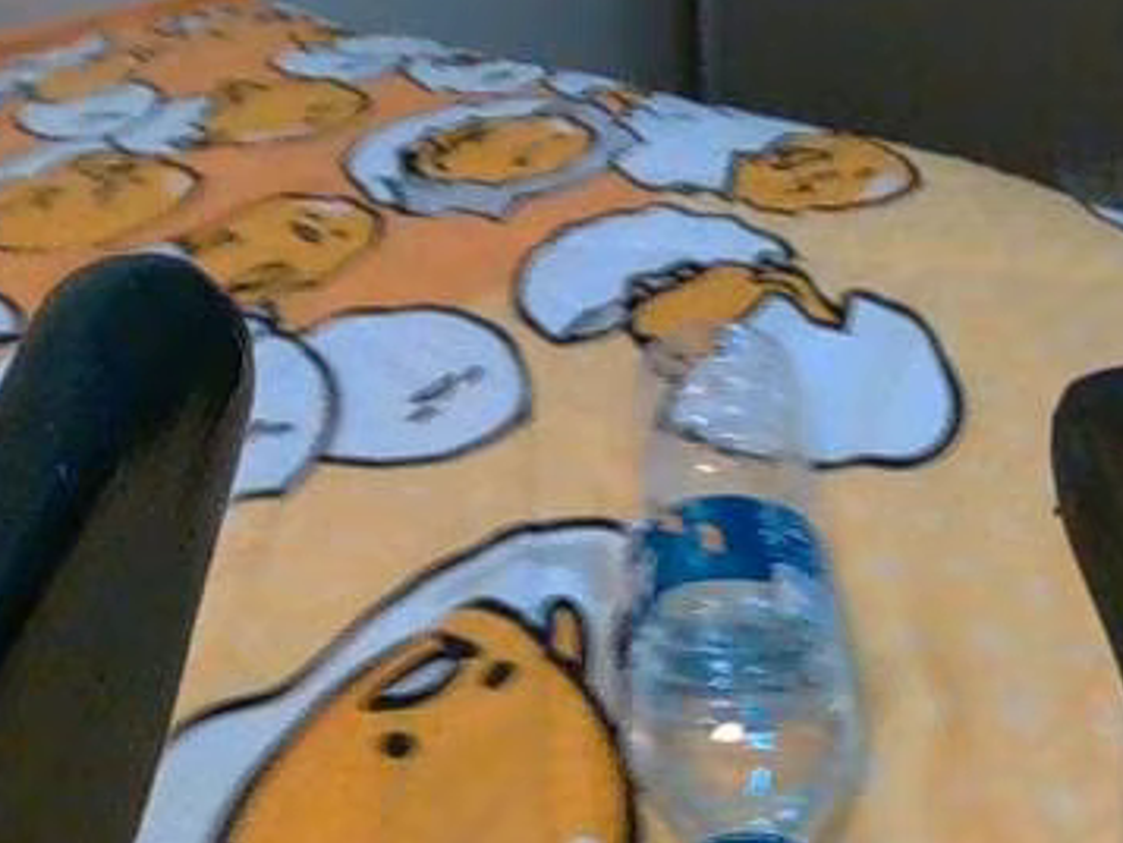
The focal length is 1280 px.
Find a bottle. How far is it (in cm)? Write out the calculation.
Position in the image: (743, 725)
Edge pixels: (627, 636), (847, 636)
Size in the image = 847 - 627 = 220 px
Real size ~ 6.0 cm
Distance from the camera = focal length * real size / size in the image = 1280 * 6.0 / 220 = 34.9 cm
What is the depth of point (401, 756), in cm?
34.9
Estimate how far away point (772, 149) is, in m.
0.750
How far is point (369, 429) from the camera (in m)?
0.515
